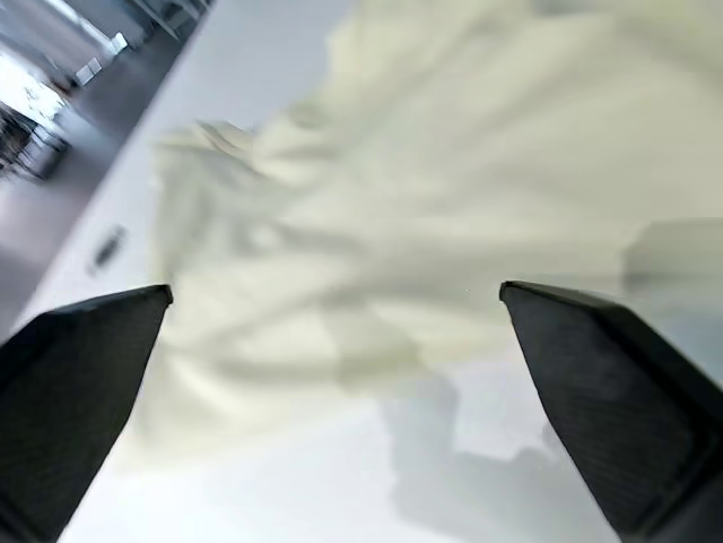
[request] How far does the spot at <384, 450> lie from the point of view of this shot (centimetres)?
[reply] Roughly 15.9 centimetres from the viewpoint.
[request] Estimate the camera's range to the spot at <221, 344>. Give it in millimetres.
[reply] Roughly 228 millimetres.
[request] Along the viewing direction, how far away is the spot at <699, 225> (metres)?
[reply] 0.137 metres or so.
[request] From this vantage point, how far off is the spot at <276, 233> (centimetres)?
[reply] I'd estimate 25.1 centimetres.
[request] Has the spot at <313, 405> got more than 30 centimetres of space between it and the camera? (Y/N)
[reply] N
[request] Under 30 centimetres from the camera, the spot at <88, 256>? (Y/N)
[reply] N
